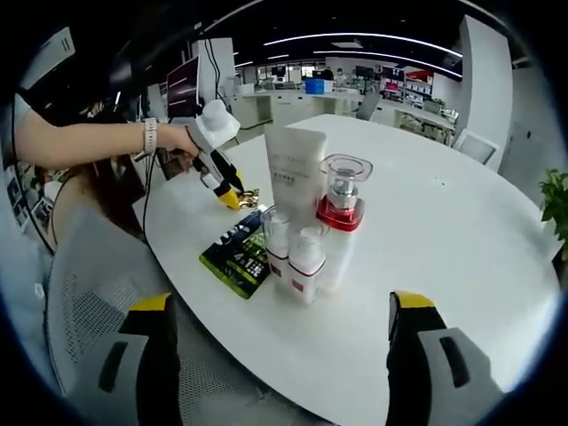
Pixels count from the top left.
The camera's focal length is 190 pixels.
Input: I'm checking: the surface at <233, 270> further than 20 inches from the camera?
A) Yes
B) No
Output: B)
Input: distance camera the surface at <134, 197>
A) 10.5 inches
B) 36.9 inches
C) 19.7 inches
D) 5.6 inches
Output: C)
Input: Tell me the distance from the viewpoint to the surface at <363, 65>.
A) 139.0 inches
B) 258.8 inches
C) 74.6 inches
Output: A)
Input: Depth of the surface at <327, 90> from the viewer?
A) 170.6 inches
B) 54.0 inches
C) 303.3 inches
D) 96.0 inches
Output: D)
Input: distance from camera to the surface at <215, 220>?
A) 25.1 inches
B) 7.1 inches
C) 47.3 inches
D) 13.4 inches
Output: D)
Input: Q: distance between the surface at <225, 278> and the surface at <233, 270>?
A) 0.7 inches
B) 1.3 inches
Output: A)
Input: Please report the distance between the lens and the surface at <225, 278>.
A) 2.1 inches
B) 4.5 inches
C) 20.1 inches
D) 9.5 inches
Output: D)
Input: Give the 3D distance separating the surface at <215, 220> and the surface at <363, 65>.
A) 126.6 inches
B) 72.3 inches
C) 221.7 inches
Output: C)
